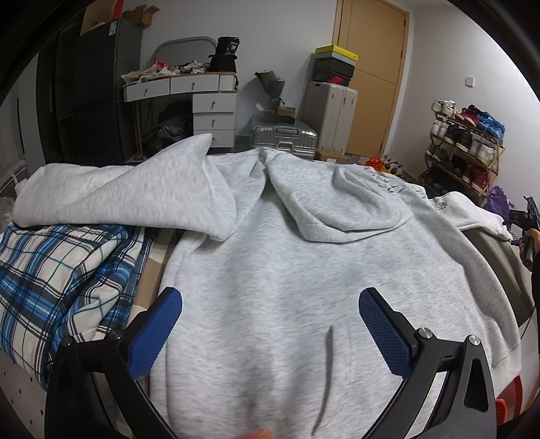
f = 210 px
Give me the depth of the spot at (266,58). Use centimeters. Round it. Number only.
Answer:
140
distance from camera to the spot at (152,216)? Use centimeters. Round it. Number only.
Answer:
20
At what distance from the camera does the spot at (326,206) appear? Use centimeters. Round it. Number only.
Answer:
33
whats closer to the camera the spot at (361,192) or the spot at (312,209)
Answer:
spot at (312,209)
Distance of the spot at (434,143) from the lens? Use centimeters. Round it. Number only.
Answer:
123
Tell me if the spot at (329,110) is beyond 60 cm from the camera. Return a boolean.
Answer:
True
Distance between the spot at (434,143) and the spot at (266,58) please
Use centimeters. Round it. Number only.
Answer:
164
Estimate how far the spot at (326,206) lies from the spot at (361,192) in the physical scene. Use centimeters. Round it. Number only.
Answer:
11
